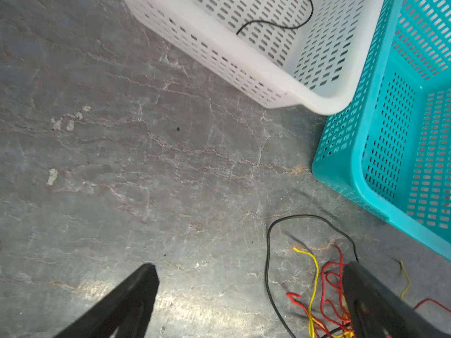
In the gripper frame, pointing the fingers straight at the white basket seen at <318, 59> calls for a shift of 9.1 cm right and 9.3 cm up.
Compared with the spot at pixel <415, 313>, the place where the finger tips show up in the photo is higher.
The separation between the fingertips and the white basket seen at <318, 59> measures 23.7 cm.
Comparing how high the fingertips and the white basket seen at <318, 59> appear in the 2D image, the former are lower.
